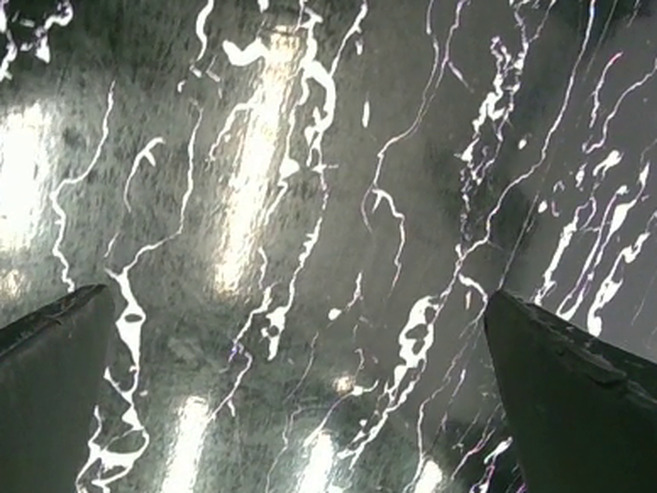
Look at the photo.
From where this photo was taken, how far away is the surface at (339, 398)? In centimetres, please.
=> 34.1 centimeters
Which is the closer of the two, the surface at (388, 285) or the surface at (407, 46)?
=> The surface at (407, 46)
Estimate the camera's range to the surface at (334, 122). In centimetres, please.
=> 25.9 centimeters
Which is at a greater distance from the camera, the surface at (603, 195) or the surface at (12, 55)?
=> The surface at (603, 195)
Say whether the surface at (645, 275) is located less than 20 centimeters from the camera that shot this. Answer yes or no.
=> No
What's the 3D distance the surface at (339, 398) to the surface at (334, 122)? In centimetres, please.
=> 15.0 centimeters
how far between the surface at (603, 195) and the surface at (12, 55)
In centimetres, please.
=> 32.8 centimeters
